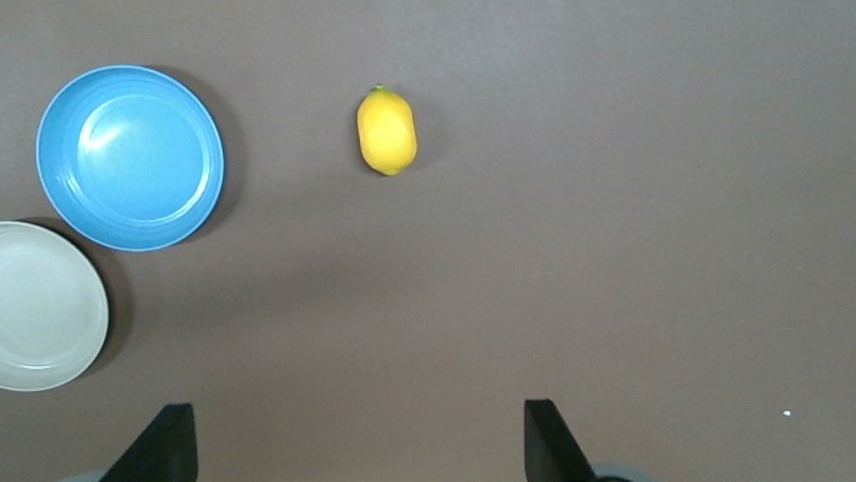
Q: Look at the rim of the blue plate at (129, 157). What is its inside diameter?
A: 0.184 metres
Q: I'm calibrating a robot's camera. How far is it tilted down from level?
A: 76°
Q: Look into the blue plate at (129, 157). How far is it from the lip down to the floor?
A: 0.017 metres
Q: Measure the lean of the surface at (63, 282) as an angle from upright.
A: 86°
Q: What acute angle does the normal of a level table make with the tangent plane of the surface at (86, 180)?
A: 81°
